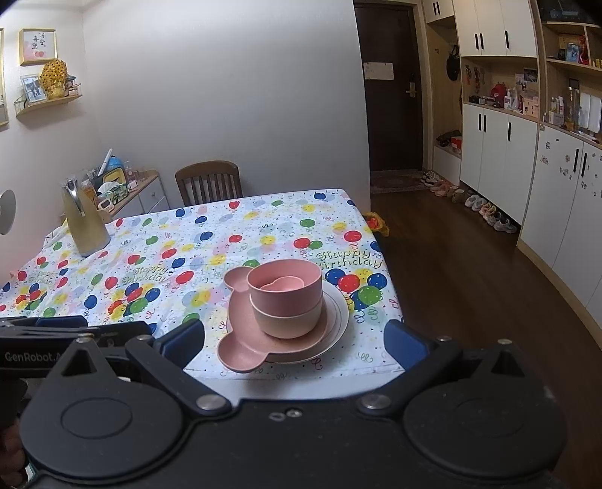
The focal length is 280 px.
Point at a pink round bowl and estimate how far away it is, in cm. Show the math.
Location: (274, 302)
Opposite edges: (249, 290), (321, 285)
Size in the image = √((321 - 249)² + (290 - 285)²) = 72 px
Physical size ≈ 9.7 cm
Distance = focal length · physical size / size in the image = 280 · 9.7 / 72 = 37.7 cm
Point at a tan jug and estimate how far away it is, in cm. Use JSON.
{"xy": [84, 221], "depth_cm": 74.9}
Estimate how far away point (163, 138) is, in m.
1.402
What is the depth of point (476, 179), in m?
2.077
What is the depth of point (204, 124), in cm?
138.4
